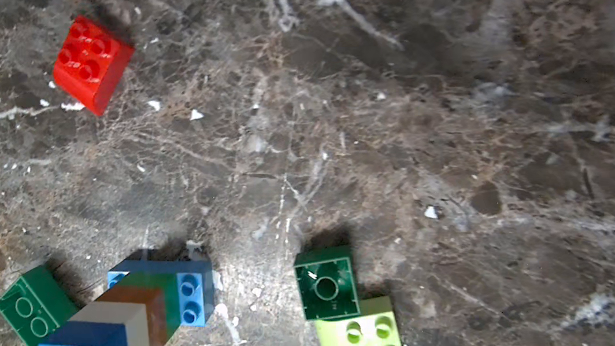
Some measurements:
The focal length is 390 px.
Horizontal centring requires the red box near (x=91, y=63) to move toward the right.
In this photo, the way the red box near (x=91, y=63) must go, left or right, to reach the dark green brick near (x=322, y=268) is right.
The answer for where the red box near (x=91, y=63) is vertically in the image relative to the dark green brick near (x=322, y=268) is up.
